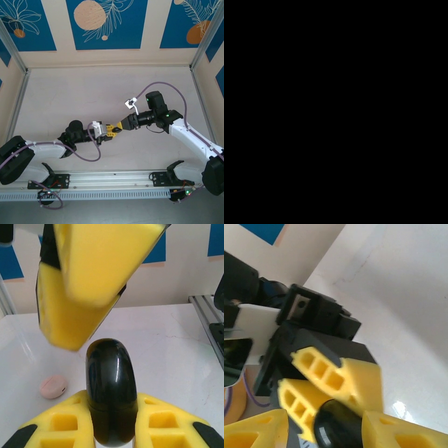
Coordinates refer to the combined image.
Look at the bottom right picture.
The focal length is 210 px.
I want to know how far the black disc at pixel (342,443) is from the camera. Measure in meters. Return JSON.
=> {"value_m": 0.086}
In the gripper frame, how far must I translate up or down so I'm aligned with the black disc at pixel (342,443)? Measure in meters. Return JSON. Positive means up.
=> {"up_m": -0.003}
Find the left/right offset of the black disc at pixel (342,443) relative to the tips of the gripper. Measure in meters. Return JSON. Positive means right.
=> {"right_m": 0.007}
